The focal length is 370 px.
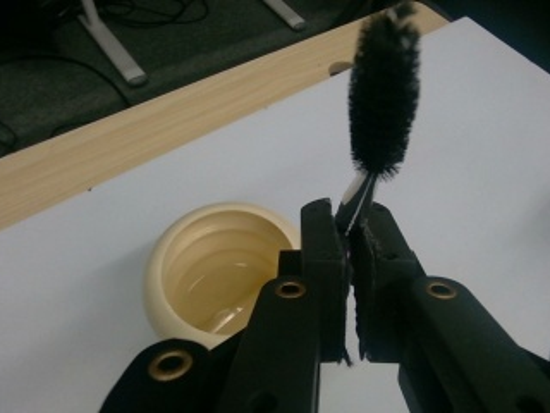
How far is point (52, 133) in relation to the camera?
1.220 metres

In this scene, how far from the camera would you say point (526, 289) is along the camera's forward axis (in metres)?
0.333

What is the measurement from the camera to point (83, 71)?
4.458 feet

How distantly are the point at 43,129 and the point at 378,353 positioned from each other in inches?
54.65

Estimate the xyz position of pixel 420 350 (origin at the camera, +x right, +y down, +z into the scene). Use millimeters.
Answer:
(26, 25, 64)

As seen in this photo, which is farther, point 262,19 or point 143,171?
point 262,19

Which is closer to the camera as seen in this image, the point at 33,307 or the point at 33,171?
the point at 33,307

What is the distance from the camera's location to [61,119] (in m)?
1.250

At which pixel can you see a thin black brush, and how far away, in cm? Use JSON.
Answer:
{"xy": [384, 95], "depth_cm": 7.5}

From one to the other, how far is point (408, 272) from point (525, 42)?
73.6cm

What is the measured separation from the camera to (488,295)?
1.077 ft

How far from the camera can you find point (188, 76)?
137.6 cm

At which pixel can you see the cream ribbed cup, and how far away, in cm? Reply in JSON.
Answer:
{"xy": [210, 272], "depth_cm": 29.6}

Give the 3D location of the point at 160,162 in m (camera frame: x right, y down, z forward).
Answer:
(-0.111, -0.043, 0.378)

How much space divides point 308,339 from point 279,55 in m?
0.496

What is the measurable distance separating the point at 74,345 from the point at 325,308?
0.274 m

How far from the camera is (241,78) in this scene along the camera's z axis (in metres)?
0.479

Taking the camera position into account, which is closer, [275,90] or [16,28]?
[275,90]

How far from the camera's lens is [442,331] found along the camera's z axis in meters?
0.060
